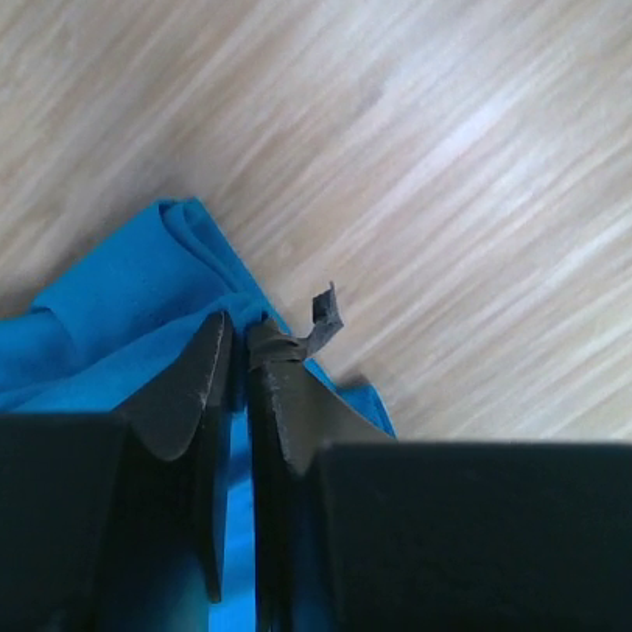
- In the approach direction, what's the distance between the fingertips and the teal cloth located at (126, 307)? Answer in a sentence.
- The approach-axis offset between the TCP and the teal cloth located at (126, 307) is 20 millimetres.
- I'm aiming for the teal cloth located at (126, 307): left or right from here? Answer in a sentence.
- The teal cloth located at (126, 307) lies to the gripper's left.
